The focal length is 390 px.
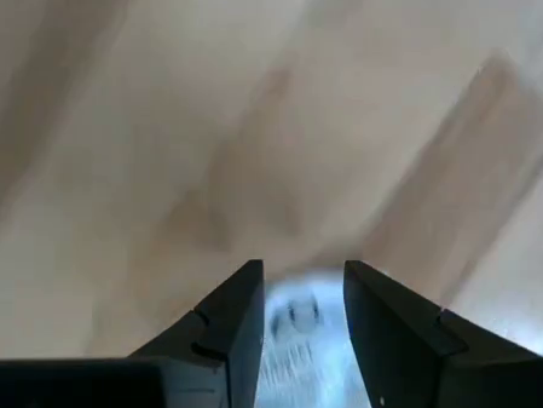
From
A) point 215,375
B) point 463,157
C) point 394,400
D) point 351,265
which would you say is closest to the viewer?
point 215,375

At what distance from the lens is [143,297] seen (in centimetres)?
12.2

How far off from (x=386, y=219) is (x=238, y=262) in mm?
49

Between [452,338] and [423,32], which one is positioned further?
[423,32]

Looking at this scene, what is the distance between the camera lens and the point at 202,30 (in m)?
0.106

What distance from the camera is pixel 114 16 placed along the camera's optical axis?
0.102 meters

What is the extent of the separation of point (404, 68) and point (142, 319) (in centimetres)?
11.1

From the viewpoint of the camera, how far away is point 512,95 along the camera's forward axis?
0.123 metres

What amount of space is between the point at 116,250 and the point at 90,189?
1.9cm

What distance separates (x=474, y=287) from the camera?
13.8cm

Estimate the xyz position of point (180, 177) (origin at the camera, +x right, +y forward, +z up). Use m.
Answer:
(-0.026, 0.115, 0.008)

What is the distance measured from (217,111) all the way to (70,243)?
5.7cm

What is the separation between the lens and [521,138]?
0.127 metres

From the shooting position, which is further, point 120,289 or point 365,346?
point 120,289

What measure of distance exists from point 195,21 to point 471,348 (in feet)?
0.322

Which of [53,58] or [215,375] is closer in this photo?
[215,375]

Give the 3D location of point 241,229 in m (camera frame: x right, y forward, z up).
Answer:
(-0.009, 0.121, -0.008)

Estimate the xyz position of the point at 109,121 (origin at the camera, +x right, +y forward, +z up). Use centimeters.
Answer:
(-4.4, 10.8, 2.2)

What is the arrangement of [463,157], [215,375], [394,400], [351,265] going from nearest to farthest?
[215,375]
[394,400]
[351,265]
[463,157]

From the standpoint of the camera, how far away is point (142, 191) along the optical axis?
0.114 metres

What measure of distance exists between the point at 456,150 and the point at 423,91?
2.2cm

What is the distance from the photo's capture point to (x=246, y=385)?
0.076 metres

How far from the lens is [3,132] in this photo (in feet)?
0.344
